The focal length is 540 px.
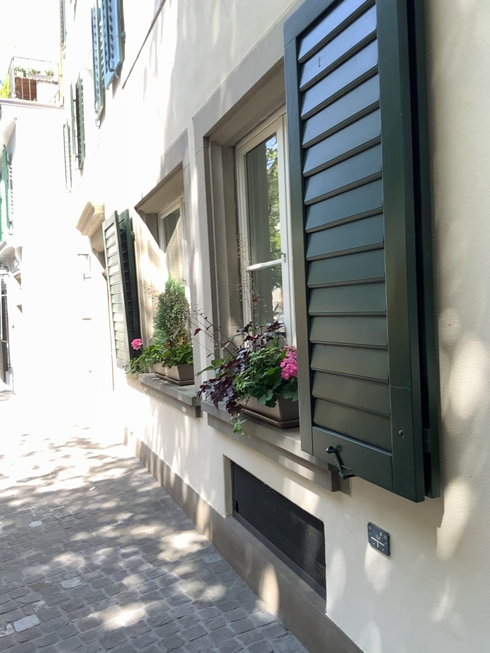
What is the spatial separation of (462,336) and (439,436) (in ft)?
0.93

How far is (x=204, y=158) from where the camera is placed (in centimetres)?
314

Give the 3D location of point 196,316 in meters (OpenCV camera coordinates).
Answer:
(-0.30, -0.05, 3.35)

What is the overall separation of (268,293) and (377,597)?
1.70m

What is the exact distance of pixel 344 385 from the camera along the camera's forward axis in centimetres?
171

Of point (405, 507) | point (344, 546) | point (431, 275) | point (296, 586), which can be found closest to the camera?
point (431, 275)

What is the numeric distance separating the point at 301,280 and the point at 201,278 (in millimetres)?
1429

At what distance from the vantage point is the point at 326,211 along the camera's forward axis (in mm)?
1751

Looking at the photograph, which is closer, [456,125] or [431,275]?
[456,125]

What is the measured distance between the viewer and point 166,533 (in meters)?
3.51

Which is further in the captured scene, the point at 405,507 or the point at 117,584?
the point at 117,584

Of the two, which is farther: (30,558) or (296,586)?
(30,558)

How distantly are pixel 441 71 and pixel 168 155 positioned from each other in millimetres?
2563

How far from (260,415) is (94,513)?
2279 mm

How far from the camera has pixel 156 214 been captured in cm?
476

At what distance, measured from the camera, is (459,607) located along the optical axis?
4.74 ft

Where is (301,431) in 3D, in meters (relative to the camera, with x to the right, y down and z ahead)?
(0.20, 0.39, 2.00)

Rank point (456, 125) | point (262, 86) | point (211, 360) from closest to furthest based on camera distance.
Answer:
1. point (456, 125)
2. point (262, 86)
3. point (211, 360)

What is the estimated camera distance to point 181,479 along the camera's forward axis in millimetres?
3928

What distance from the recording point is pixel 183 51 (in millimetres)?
3346

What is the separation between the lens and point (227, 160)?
10.3 feet

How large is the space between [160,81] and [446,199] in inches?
122

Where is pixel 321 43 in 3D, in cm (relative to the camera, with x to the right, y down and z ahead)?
(24, -89, 173)
